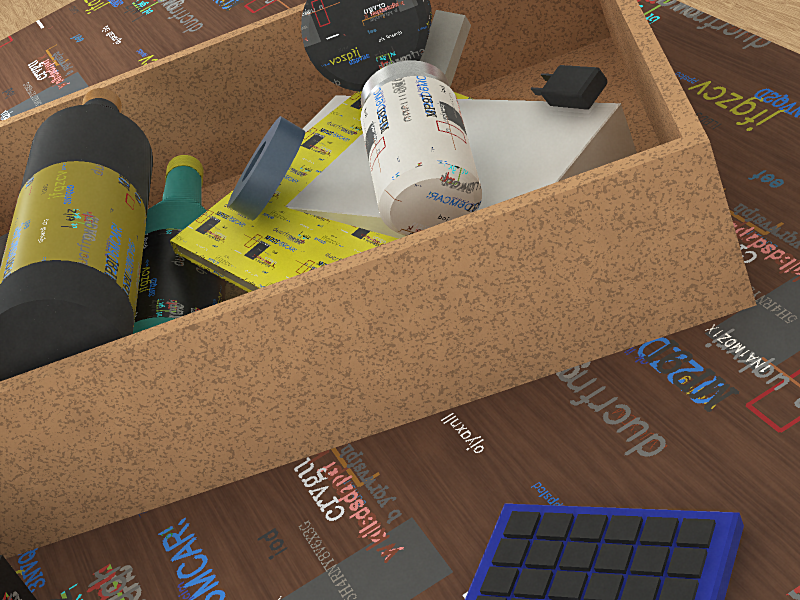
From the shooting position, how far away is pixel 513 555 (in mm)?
740

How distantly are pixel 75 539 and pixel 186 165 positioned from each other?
1.162ft

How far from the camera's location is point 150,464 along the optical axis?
34.90 inches

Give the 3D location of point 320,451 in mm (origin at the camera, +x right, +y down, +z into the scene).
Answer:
(-49, 94, 890)

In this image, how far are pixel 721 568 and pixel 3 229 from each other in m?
0.758

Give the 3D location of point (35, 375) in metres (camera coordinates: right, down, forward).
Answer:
(-0.216, 0.045, 0.848)

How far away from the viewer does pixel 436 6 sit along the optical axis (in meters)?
1.142

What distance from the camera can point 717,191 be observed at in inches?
31.59

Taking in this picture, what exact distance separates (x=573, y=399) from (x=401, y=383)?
10.4cm

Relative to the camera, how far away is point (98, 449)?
87.7cm

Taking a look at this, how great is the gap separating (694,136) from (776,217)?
144 millimetres

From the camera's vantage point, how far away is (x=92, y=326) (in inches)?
33.56

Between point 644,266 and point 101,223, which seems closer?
point 644,266

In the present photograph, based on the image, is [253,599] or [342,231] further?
[342,231]

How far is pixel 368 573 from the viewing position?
79.3cm

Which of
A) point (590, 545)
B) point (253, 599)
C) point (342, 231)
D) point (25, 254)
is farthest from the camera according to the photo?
point (342, 231)

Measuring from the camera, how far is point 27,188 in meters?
0.957
